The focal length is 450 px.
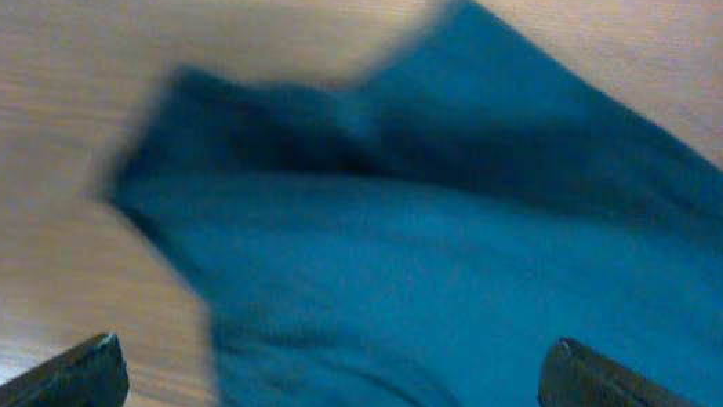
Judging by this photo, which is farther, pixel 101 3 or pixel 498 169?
pixel 101 3

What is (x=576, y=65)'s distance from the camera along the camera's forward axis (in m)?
0.280

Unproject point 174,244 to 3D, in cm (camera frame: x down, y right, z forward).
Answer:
(2.5, -11.4, 26.7)

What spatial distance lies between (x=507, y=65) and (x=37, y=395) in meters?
0.282

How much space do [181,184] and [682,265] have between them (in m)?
0.294

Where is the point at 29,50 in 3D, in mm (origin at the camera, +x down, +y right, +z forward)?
(-106, -231, 292)

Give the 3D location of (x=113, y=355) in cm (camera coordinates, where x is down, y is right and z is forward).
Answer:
(3.1, -5.1, 8.9)

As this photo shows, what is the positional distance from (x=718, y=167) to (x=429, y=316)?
0.611 ft

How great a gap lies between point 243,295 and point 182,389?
0.063 metres

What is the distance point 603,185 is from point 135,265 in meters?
0.282

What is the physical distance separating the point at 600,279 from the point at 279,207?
0.616 ft

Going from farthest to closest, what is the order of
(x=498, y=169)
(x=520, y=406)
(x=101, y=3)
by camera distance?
(x=101, y=3)
(x=498, y=169)
(x=520, y=406)

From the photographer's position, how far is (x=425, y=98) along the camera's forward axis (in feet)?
0.917

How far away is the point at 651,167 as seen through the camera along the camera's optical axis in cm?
26.9

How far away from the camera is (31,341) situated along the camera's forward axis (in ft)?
0.847

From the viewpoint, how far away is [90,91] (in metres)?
0.286

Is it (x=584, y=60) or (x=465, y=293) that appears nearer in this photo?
(x=465, y=293)

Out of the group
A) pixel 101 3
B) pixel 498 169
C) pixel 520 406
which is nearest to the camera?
pixel 520 406

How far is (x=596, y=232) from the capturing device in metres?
0.263

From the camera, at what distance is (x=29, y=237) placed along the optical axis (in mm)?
270

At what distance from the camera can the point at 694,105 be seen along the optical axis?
27.4cm

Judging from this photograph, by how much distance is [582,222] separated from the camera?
26.4cm

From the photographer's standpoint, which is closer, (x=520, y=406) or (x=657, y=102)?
(x=520, y=406)
